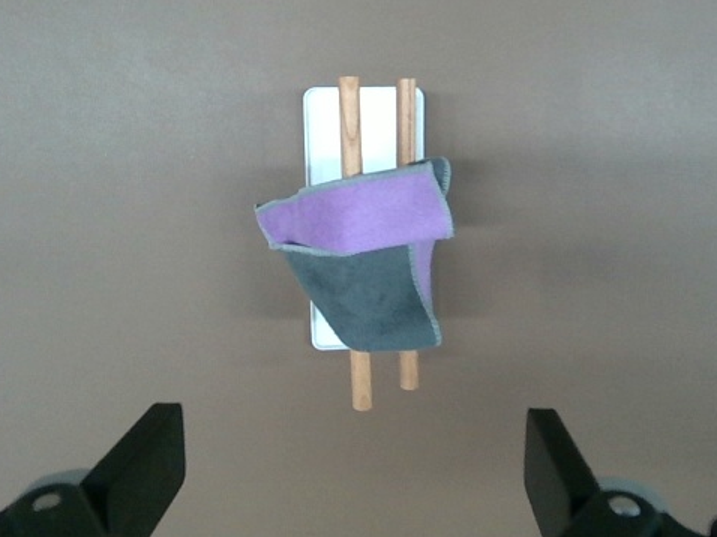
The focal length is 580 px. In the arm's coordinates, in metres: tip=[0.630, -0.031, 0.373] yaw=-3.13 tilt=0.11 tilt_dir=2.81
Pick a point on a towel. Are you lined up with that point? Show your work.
Towel: pixel (359, 263)
Where the gripper would land: (341, 268)
Error right in the image ≈ 0.012 m
Error up in the image ≈ 0.004 m
Image right, in the arm's axes = (cos(yaw), sin(yaw)) = (cos(-3.13), sin(-3.13)) = (-1.000, -0.012)
Image up, in the arm's axes = (-sin(yaw), cos(yaw)) = (0.012, -1.000)
Move = error right × image right + error up × image up = 0.012 × (-1.000, -0.012) + 0.004 × (0.012, -1.000) = (-0.012, -0.004) m
Target = tip + move = (0.630, -0.031) + (-0.012, -0.004) = (0.618, -0.035) m
Length of the move = √((-0.012)² + (-0.004)²) = 0.013 m
Lined up (within 0.02 m)? 0.013 < 0.02, so yes
